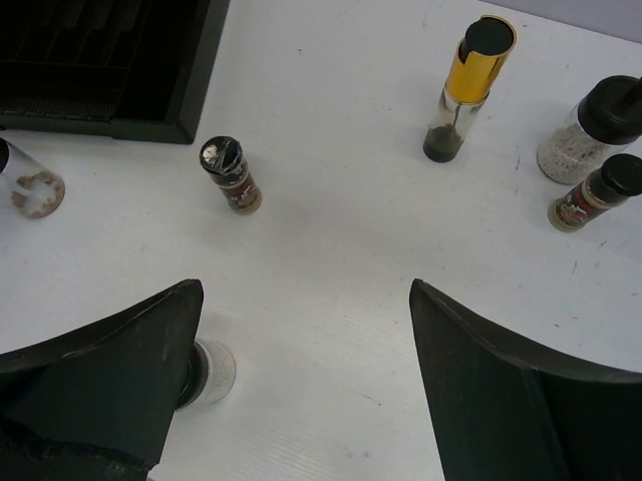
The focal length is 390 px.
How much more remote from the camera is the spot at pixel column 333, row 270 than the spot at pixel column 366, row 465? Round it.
6 cm
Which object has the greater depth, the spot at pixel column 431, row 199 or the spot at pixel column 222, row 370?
the spot at pixel column 431, row 199
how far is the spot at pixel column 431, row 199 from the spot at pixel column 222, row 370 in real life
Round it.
29 cm
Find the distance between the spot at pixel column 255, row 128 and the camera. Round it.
50 cm
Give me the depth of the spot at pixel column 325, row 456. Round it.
38 cm
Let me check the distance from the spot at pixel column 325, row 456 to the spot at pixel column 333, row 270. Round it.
19 cm
